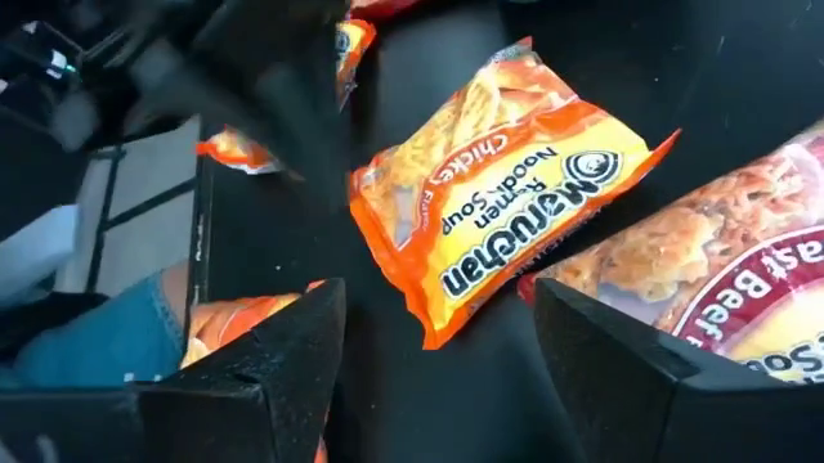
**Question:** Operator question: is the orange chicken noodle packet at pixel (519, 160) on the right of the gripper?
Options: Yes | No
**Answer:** Yes

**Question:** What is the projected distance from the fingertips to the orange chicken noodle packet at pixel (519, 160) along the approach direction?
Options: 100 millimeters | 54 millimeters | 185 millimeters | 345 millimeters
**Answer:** 100 millimeters

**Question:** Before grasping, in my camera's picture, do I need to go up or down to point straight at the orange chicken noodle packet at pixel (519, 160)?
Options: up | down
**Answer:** up

